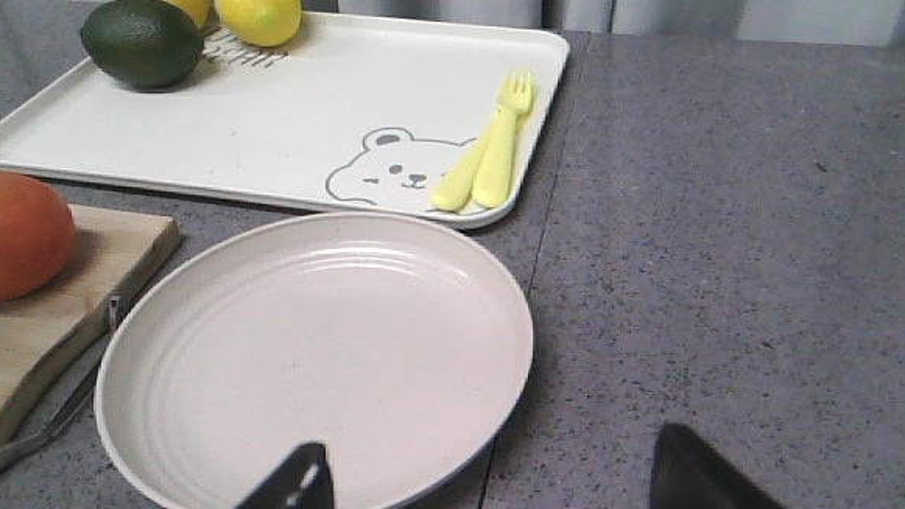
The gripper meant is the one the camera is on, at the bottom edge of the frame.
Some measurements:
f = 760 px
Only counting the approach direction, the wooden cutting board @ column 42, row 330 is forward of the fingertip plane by 251 mm.
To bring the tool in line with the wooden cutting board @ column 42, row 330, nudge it left.
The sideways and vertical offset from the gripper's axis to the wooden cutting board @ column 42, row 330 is 220 mm to the left and 85 mm down.
